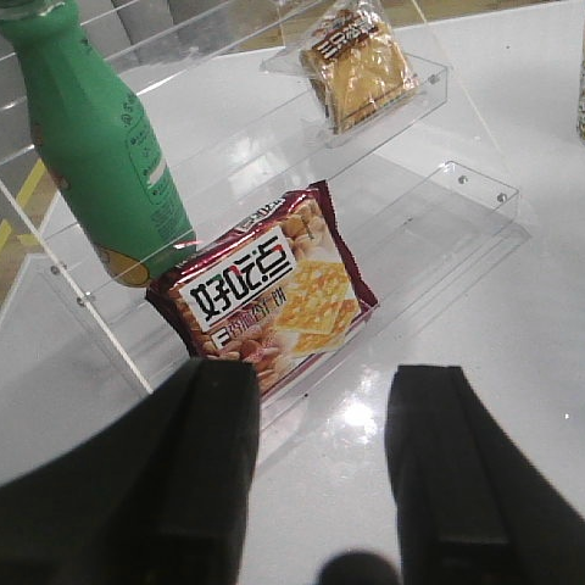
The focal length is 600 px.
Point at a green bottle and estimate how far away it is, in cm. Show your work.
Location: (94, 137)
Endpoints: (40, 157), (138, 100)
Span in the image = sqrt((138 - 40)^2 + (157 - 100)^2) = 113 px
True span: about 6.4 cm
Depth = focal length * true span / span in the image = 600 * 6.4 / 113 = 34.0 cm
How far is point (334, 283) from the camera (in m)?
0.44
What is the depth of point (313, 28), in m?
0.47
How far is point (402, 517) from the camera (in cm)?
9.4
